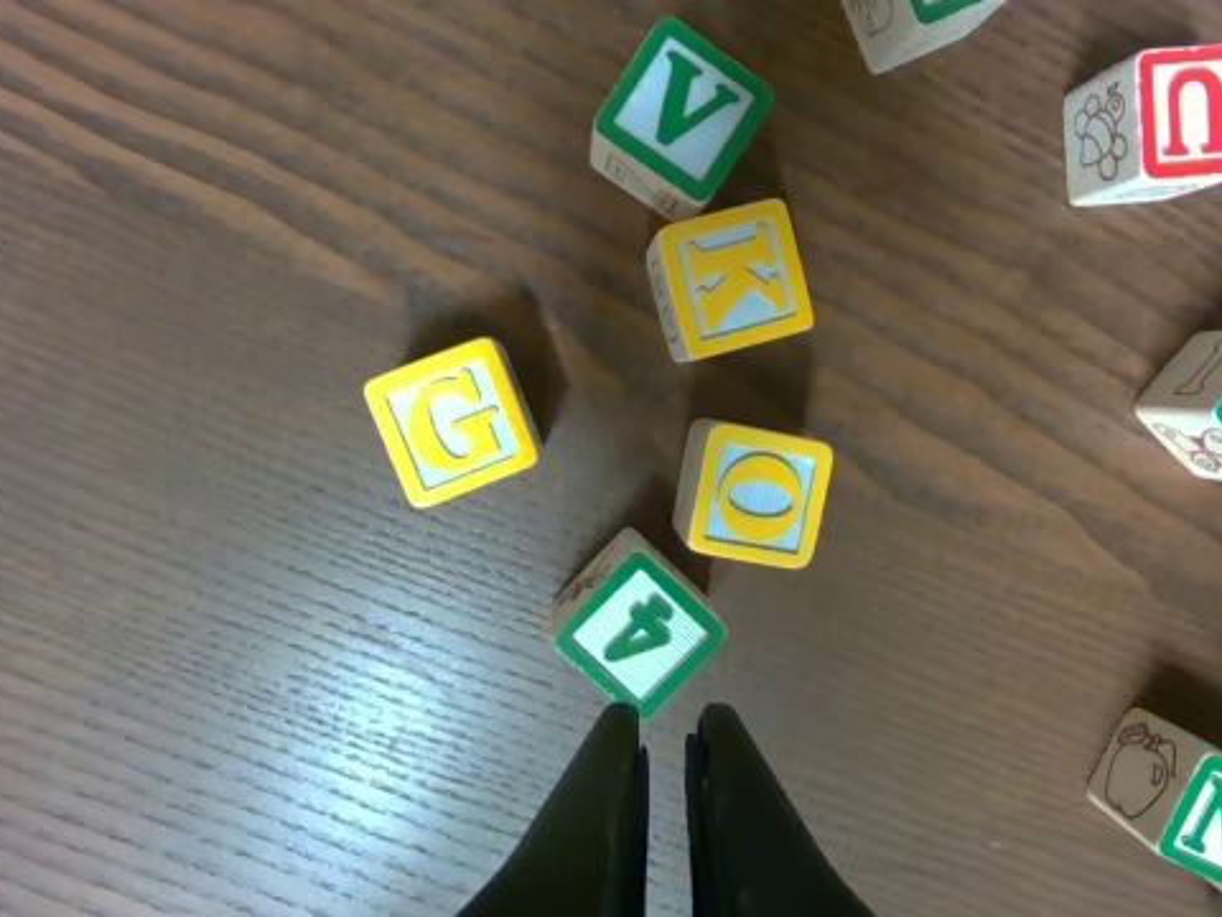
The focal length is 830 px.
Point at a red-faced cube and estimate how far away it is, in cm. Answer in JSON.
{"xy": [1167, 113], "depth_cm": 19.2}
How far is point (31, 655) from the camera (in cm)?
20.3
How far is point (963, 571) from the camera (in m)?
0.228
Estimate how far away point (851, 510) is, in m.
0.223
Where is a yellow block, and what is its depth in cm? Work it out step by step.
Position in the image: (446, 406)
Opposite edges: (388, 448), (520, 395)
Size in pixels = √((520 - 388)² + (448 - 395)²) = 142 px
Physical size ≈ 3.1 cm
Distance from the camera = focal length · physical size / size in pixels = 830 · 3.1 / 142 = 18.1 cm
